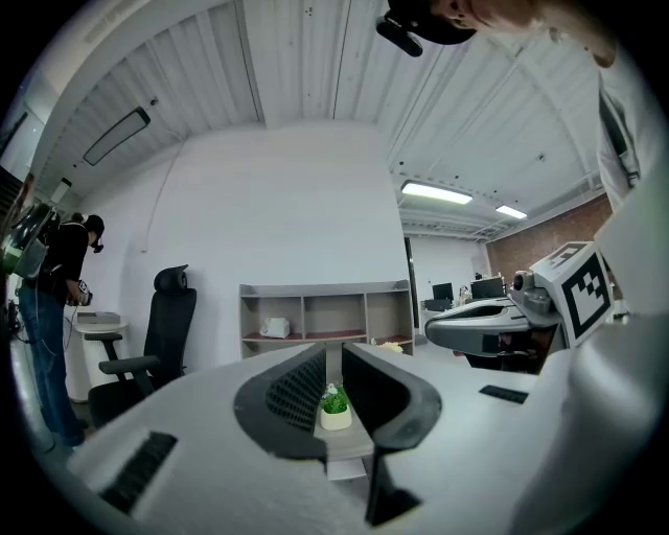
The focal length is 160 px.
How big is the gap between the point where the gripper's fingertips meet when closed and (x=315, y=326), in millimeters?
781

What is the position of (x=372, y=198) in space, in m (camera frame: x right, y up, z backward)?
(0.256, 0.479, -1.028)

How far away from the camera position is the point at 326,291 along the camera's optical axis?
0.851 m

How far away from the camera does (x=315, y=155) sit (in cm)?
106.3

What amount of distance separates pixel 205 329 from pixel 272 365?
3.483 feet

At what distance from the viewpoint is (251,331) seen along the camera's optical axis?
768 millimetres

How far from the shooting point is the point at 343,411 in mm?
477

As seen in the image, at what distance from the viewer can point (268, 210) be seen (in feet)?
3.059

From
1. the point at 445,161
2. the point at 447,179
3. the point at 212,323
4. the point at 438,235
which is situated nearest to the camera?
the point at 212,323

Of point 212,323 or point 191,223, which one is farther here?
point 191,223

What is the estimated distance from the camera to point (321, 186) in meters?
1.005

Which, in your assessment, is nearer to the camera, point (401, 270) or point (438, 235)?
point (401, 270)

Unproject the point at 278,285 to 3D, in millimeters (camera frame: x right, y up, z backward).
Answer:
(-312, -104, -834)

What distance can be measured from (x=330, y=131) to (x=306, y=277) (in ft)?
4.264

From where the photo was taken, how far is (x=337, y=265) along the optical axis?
90.7cm

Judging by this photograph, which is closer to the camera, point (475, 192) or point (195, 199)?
point (195, 199)

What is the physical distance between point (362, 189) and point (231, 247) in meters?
0.941

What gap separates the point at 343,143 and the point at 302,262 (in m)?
1.062

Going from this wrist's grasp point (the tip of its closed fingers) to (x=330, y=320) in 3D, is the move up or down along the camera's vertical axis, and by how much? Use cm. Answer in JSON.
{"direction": "down", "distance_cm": 24.2}

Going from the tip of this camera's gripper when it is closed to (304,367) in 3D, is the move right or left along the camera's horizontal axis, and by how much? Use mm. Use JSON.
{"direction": "left", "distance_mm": 26}

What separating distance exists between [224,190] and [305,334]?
111.9cm

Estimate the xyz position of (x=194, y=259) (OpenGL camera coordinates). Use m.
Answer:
(-0.908, 0.047, -0.823)

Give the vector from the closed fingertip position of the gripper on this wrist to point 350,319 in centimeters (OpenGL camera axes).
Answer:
(7.6, -24.0, -74.7)

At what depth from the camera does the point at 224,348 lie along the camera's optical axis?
748 mm

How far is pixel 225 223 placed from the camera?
0.889 meters

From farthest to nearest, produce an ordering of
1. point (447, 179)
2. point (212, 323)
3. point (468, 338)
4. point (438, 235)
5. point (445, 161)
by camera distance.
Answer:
point (438, 235) > point (447, 179) > point (445, 161) > point (212, 323) > point (468, 338)

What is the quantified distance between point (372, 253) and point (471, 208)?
10.969 ft
